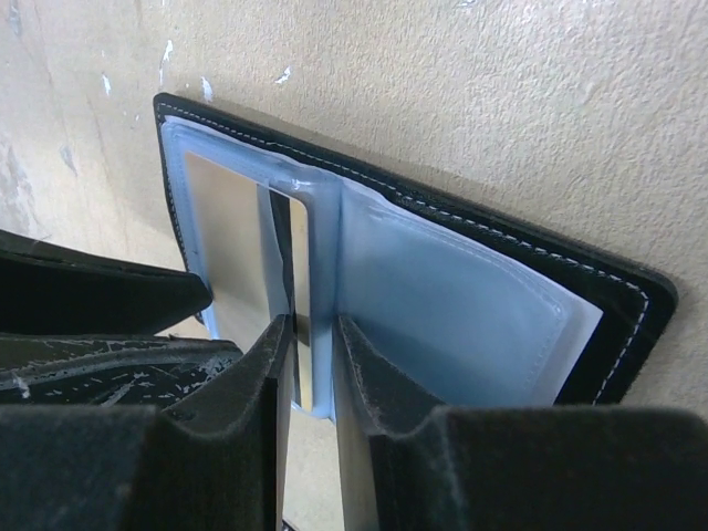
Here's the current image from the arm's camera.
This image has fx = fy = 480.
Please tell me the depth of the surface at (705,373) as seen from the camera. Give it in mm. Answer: Depth: 92 mm.
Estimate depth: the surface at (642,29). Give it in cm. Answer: It's roughly 7.7 cm from the lens.
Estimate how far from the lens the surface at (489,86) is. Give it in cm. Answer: Approximately 9.5 cm.
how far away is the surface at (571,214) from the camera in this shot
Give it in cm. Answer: Depth: 9.5 cm.
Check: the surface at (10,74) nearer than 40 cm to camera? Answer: yes
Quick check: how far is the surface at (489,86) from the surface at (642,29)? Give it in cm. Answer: Somewhere around 2.6 cm.
